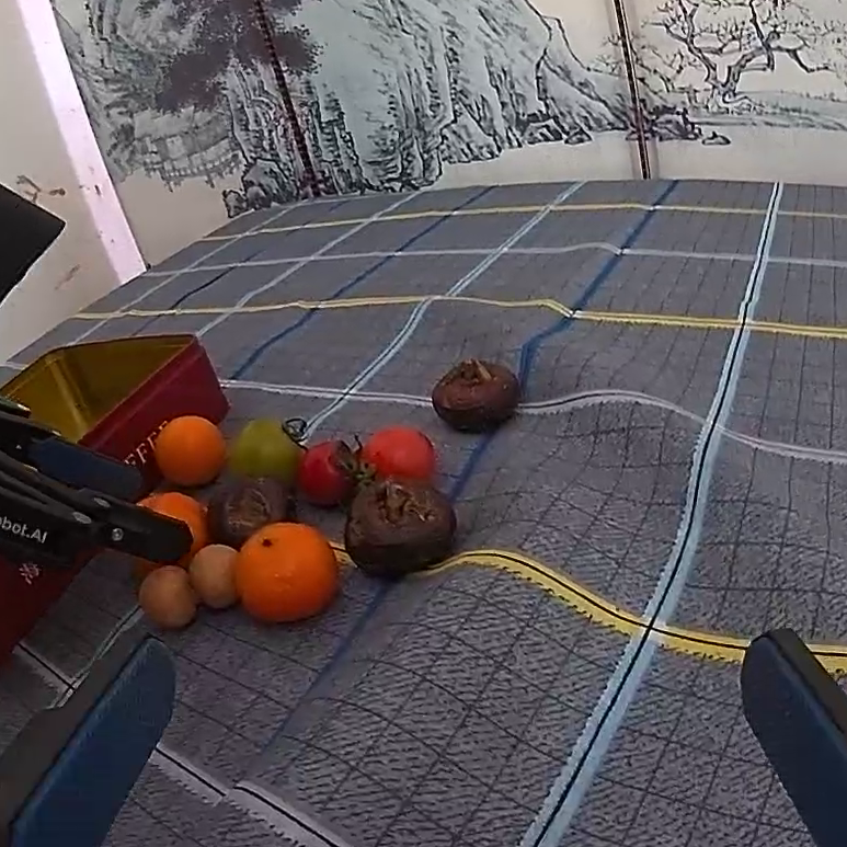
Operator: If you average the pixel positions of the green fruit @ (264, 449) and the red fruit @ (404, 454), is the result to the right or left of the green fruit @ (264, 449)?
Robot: Right.
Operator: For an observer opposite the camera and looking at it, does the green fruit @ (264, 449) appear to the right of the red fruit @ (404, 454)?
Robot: Yes.
